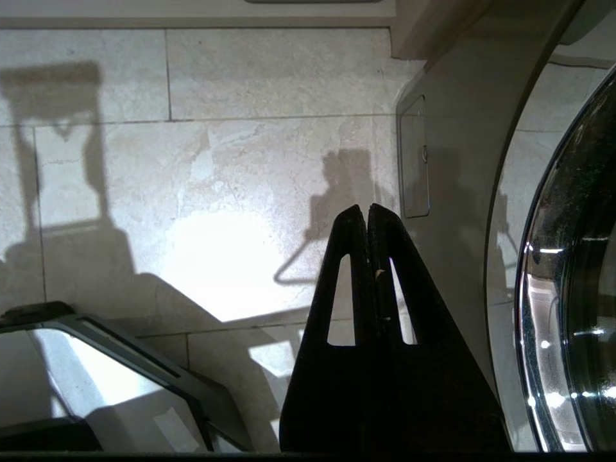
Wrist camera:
Operator: camera distance: the spot at pixel 257,344 less than the spot at pixel 466,265? (Y/N)
Robot: N
Operator: camera distance: the spot at pixel 191,181 less than the spot at pixel 439,76? (Y/N)
Robot: N
Operator: camera distance: the spot at pixel 547,373 less than the spot at pixel 443,138? (Y/N)
Robot: Y
